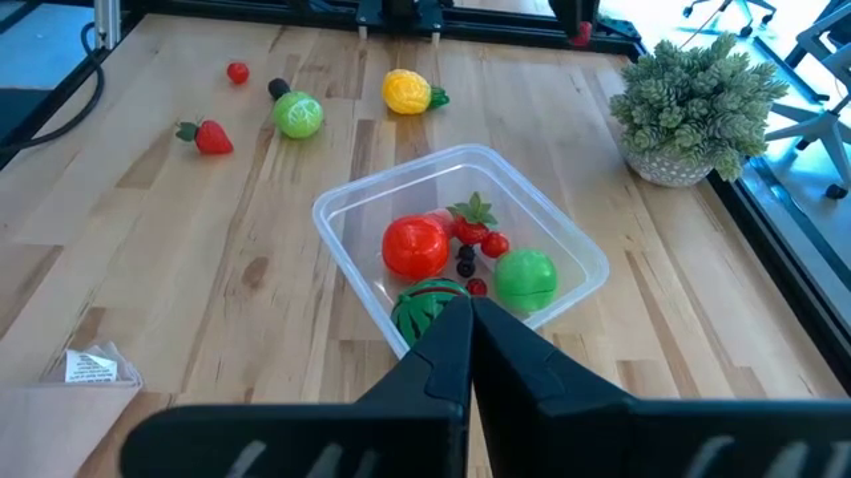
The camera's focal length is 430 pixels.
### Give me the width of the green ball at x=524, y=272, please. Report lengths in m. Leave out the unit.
0.044

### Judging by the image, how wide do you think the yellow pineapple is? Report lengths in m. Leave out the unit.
0.046

